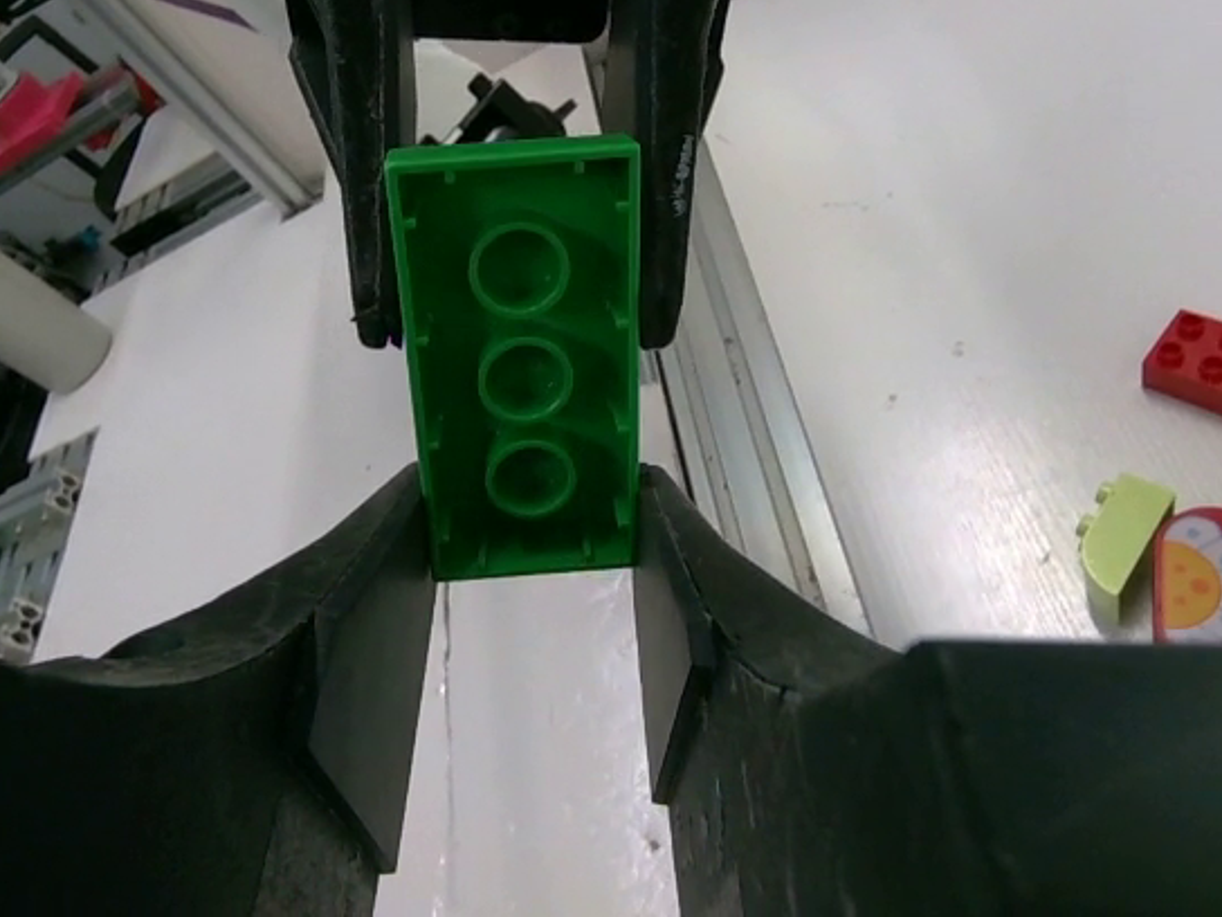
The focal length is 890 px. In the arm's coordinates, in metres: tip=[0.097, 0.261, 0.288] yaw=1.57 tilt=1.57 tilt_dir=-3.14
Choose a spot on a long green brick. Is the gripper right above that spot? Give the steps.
Long green brick: at (513, 232)
Where the gripper would land: (535, 484)
Error right in the picture: about 0.021 m (measured in the arm's xy plane; from this camera angle, the point appears left of the landing spot)
Error up in the picture: about 0.006 m
Picture right, in the arm's axes = (cos(yaw), sin(yaw)) = (cos(1.57), sin(1.57)) = (0.001, 1.000)
Picture up, in the arm's axes = (-sin(yaw), cos(yaw)) = (-1.000, 0.001)
Move = error right * picture right + error up * picture up = 0.021 * (0.001, 1.000) + 0.006 * (-1.000, 0.001) = (-0.006, 0.021) m
Goal = tip + move = (0.097, 0.261) + (-0.006, 0.021) = (0.091, 0.282) m
Distance to move = sqrt((-0.006)^2 + 0.021^2) = 0.022 m
Lined up (within 0.02 m)? 0.022 >= 0.02, so no
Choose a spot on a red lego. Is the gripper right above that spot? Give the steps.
Red lego: at (1207, 365)
Where the gripper would land: (535, 484)
Error right in the picture: about 0.170 m
Error up in the picture: about 0.152 m
Picture right, in the arm's axes = (cos(yaw), sin(yaw)) = (cos(1.57), sin(1.57)) = (0.001, 1.000)
Picture up, in the arm's axes = (-sin(yaw), cos(yaw)) = (-1.000, 0.001)
Move = error right * picture right + error up * picture up = 0.170 * (0.001, 1.000) + 0.152 * (-1.000, 0.001) = (-0.152, 0.170) m
Goal = tip + move = (0.097, 0.261) + (-0.152, 0.170) = (-0.055, 0.431) m
Distance to move = sqrt((-0.152)^2 + 0.170^2) = 0.228 m
Lined up (within 0.02 m)? 0.228 >= 0.02, so no
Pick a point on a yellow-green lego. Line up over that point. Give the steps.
Yellow-green lego: at (1117, 533)
Where the gripper would land: (535, 484)
Error right in the picture: about 0.113 m
Error up in the picture: about 0.083 m (measured in the arm's xy plane; from this camera angle, the point appears below the landing spot)
Picture right, in the arm's axes = (cos(yaw), sin(yaw)) = (cos(1.57), sin(1.57)) = (0.001, 1.000)
Picture up, in the arm's axes = (-sin(yaw), cos(yaw)) = (-1.000, 0.001)
Move = error right * picture right + error up * picture up = 0.113 * (0.001, 1.000) + 0.083 * (-1.000, 0.001) = (-0.083, 0.113) m
Goal = tip + move = (0.097, 0.261) + (-0.083, 0.113) = (0.014, 0.374) m
Distance to move = sqrt((-0.083)^2 + 0.113^2) = 0.140 m
Lined up before moving (within 0.02 m)? 0.140 >= 0.02, so no
